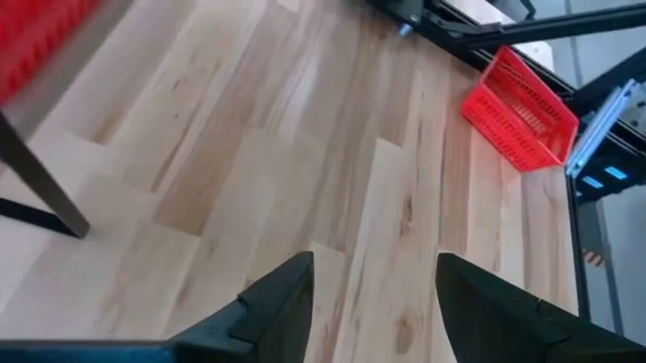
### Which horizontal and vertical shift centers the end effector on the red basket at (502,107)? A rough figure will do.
Adjust 18 cm right and 2 cm up.

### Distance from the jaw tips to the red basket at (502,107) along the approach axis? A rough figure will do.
38 cm or so.

